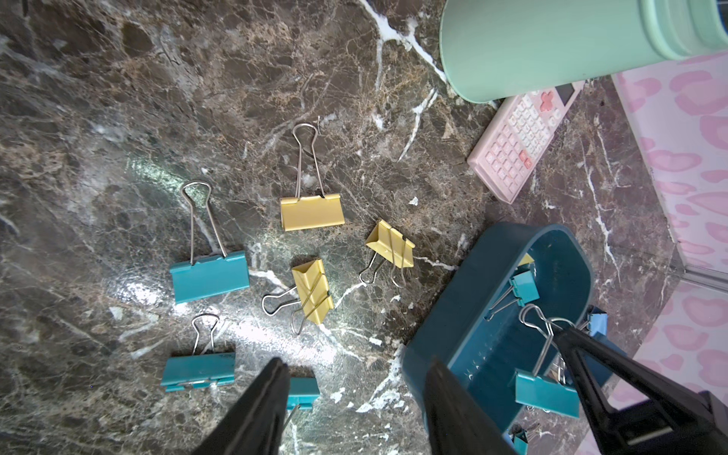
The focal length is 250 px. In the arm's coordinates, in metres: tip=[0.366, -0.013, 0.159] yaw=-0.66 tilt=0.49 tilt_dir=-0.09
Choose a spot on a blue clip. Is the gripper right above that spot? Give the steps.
Blue clip: pixel (304, 392)
Spot straight below the gripper: (287, 254)
Offset right in the picture ~ 0.007 m
Offset up in the picture ~ -0.126 m
Picture right, in the arm's axes = (cos(yaw), sin(yaw)) = (cos(-0.66), sin(-0.66)) = (0.790, -0.613)
Picture up, in the arm's axes = (-sin(yaw), cos(yaw)) = (0.613, 0.790)
Move = offset right * picture right + offset up * picture up = 0.007 * (0.790, -0.613) + (-0.126) * (0.613, 0.790) = (-0.072, -0.104) m
Target = tip + move = (0.366, -0.013) + (-0.072, -0.104) = (0.294, -0.117) m
Distance to move = sqrt((-0.072)**2 + (-0.104)**2) = 0.126 m
Lined up (within 0.02 m)? 0.126 >= 0.02, so no
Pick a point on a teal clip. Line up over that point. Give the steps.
Teal clip: pixel (216, 275)
Spot straight below the gripper: (287, 254)
Offset right in the picture ~ -0.055 m
Offset up in the picture ~ -0.004 m
Picture right, in the arm's axes = (cos(yaw), sin(yaw)) = (cos(-0.66), sin(-0.66)) = (0.790, -0.613)
Picture up, in the arm's axes = (-sin(yaw), cos(yaw)) = (0.613, 0.790)
Move = offset right * picture right + offset up * picture up = -0.055 * (0.790, -0.613) + (-0.004) * (0.613, 0.790) = (-0.046, 0.031) m
Target = tip + move = (0.366, -0.013) + (-0.046, 0.031) = (0.320, 0.018) m
Distance to move = sqrt((-0.046)**2 + 0.031**2) = 0.055 m
Lined up before the move (within 0.02 m)? 0.055 >= 0.02, so no
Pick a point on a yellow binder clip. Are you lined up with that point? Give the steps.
Yellow binder clip: pixel (307, 212)
Spot straight below the gripper: (287, 254)
Offset right in the picture ~ 0.016 m
Offset up in the picture ~ 0.036 m
Picture right, in the arm's axes = (cos(yaw), sin(yaw)) = (cos(-0.66), sin(-0.66)) = (0.790, -0.613)
Picture up, in the arm's axes = (-sin(yaw), cos(yaw)) = (0.613, 0.790)
Move = offset right * picture right + offset up * picture up = 0.016 * (0.790, -0.613) + 0.036 * (0.613, 0.790) = (0.035, 0.019) m
Target = tip + move = (0.366, -0.013) + (0.035, 0.019) = (0.401, 0.006) m
Distance to move = sqrt(0.035**2 + 0.019**2) = 0.040 m
Lined up (within 0.02 m)? 0.040 >= 0.02, so no
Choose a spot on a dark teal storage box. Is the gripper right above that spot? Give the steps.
Dark teal storage box: pixel (481, 349)
Spot straight below the gripper: (287, 254)
Offset right in the picture ~ 0.257 m
Offset up in the picture ~ -0.163 m
Picture right, in the arm's axes = (cos(yaw), sin(yaw)) = (cos(-0.66), sin(-0.66)) = (0.790, -0.613)
Picture up, in the arm's axes = (-sin(yaw), cos(yaw)) = (0.613, 0.790)
Move = offset right * picture right + offset up * picture up = 0.257 * (0.790, -0.613) + (-0.163) * (0.613, 0.790) = (0.103, -0.286) m
Target = tip + move = (0.366, -0.013) + (0.103, -0.286) = (0.469, -0.299) m
Distance to move = sqrt(0.103**2 + (-0.286)**2) = 0.304 m
Lined up (within 0.02 m)? 0.304 >= 0.02, so no
